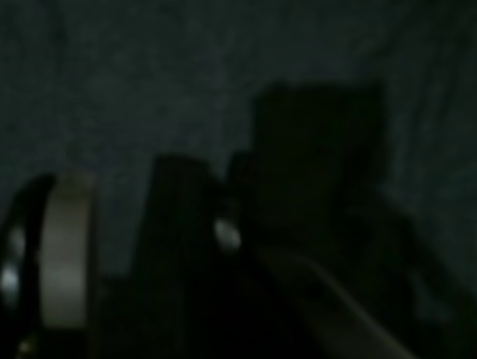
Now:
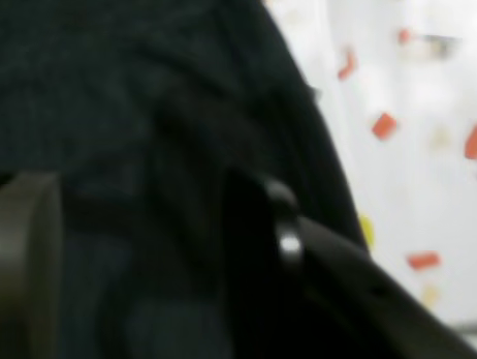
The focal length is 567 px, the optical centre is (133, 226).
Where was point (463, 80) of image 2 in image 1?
out of view
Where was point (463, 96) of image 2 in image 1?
out of view
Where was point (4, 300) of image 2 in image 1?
on the gripper
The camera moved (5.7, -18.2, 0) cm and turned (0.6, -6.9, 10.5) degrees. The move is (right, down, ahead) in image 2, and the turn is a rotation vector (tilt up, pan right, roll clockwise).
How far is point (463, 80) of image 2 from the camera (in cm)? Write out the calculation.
Same point in image 1: out of view, so can't triangulate
Depth by eye ≈ 17.0 cm
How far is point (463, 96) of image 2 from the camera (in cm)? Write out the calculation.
Same point in image 1: out of view, so can't triangulate
Depth by eye ≈ 16.9 cm
